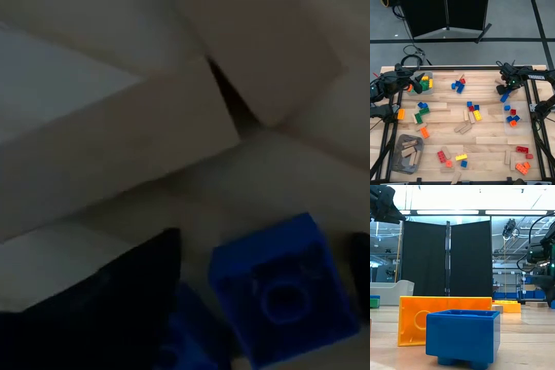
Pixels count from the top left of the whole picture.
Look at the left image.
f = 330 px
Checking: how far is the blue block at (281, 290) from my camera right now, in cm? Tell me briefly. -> The blue block at (281, 290) sits 9.1 cm from the camera.
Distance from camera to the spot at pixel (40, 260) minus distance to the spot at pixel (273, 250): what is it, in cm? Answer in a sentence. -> Relative to the camera, the spot at pixel (40, 260) is deeper than the spot at pixel (273, 250) by 2.8 cm.
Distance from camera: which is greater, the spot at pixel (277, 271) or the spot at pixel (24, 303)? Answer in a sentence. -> Comparing how far the spot at pixel (277, 271) and the spot at pixel (24, 303) are from the camera, the farther is the spot at pixel (24, 303).
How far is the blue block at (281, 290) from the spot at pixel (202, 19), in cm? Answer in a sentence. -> As the crow flies, the blue block at (281, 290) to the spot at pixel (202, 19) is 7.4 cm.
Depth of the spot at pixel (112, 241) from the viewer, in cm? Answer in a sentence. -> Seen from the camera, the spot at pixel (112, 241) lies at a depth of 11.3 cm.
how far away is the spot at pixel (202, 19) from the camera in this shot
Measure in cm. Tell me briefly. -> The depth of the spot at pixel (202, 19) is 8.0 cm.
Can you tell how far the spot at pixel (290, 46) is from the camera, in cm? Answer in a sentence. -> The distance between the lens and the spot at pixel (290, 46) is 7.8 cm.
